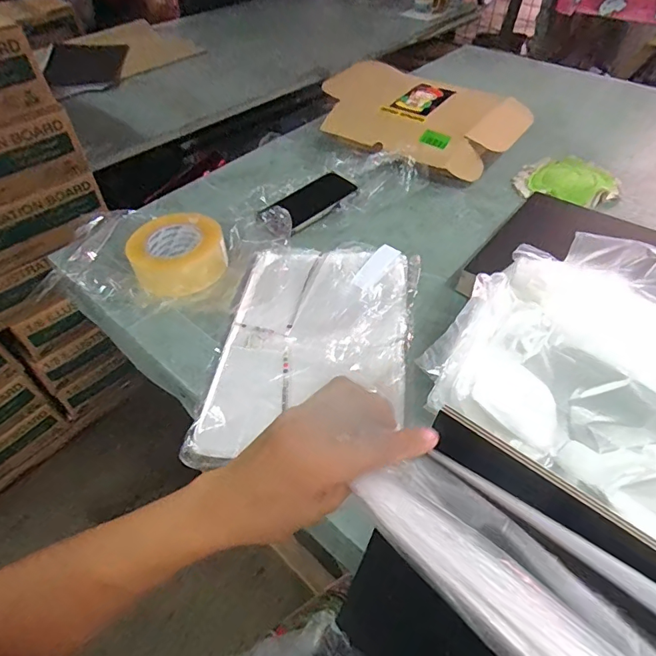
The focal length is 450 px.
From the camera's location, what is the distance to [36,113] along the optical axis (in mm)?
966

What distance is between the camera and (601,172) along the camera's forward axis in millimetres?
807

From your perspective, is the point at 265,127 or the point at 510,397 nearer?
the point at 510,397

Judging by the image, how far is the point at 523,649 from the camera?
205mm

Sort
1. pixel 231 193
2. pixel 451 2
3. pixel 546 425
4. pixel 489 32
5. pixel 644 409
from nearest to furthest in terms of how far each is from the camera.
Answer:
pixel 644 409
pixel 546 425
pixel 231 193
pixel 451 2
pixel 489 32

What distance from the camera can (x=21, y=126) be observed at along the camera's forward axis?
964 millimetres

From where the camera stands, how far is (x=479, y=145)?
30.81 inches

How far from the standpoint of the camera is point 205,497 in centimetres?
27.1

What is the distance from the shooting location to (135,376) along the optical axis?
1.548m

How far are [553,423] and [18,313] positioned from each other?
1.243 metres

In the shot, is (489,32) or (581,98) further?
(489,32)

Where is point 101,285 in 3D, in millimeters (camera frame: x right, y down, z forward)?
(-327, -61, 650)

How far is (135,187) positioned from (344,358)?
1.160 metres

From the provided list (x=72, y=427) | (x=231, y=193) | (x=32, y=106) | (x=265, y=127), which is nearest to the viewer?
(x=231, y=193)

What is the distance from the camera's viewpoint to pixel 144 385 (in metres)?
1.583

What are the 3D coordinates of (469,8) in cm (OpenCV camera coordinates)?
(63.1, -143.0, 201.9)

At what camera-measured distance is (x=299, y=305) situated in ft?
1.980

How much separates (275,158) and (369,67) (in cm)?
28.6

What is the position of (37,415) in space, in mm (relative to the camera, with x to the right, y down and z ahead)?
(-860, 259, 1334)

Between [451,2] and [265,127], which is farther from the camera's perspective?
[451,2]

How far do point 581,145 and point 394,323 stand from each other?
2.105ft

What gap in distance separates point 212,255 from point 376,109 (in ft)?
1.472

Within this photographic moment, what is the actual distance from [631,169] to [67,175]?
117.3 centimetres
